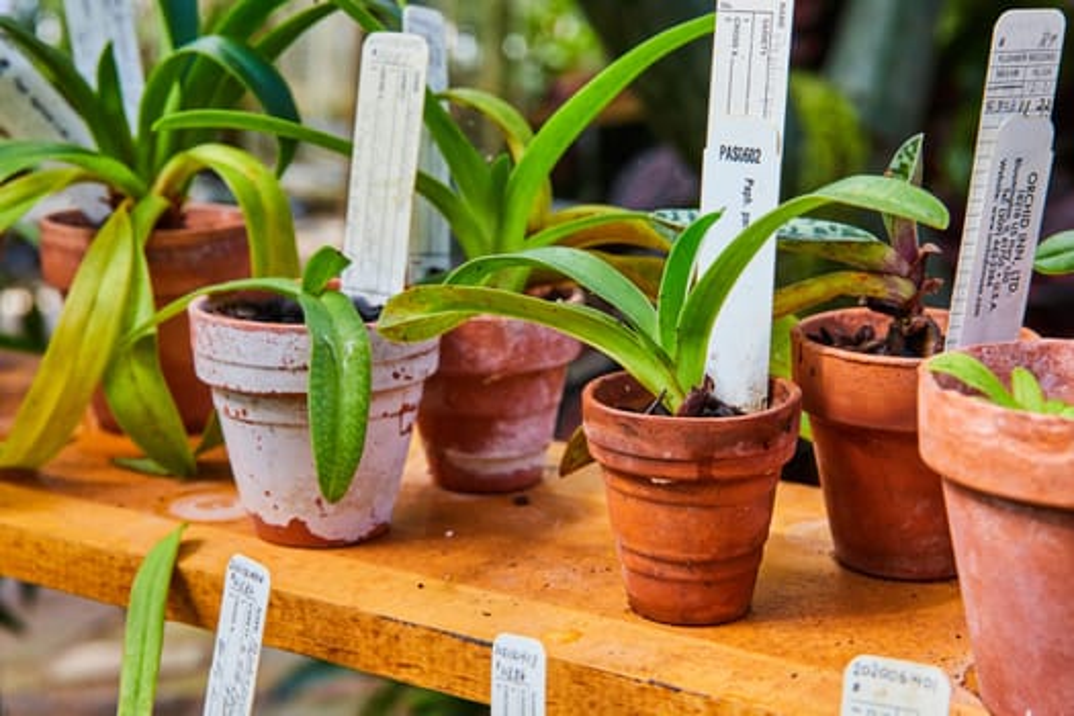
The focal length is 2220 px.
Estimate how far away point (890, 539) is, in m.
0.838
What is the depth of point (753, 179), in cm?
79.8
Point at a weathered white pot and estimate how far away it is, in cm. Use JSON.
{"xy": [283, 426], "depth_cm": 87.7}
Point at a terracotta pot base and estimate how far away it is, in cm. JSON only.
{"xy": [688, 498], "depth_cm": 78.2}
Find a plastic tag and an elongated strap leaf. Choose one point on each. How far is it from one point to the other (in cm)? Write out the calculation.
Plastic tag: pixel (1001, 146), depth ≈ 77.2 cm
Elongated strap leaf: pixel (516, 305), depth ≈ 79.8 cm
Offset across the image ≈ 17.7 cm
Depth offset = 79.8 - 77.2 = 2.6 cm
Distance = sqrt(offset across the image^2 + depth offset^2) = sqrt(17.7^2 + 2.6^2) = 17.9 cm
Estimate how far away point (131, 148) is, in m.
1.034
